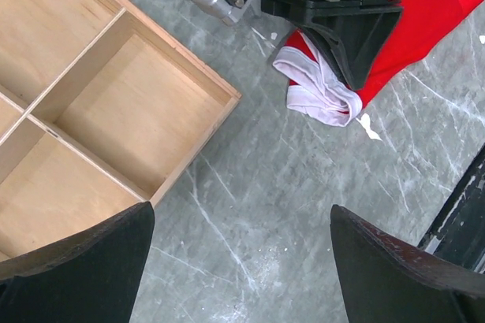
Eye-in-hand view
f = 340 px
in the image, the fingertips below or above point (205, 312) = above
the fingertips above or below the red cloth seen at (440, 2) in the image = below
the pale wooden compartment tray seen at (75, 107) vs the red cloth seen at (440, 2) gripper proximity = the pale wooden compartment tray
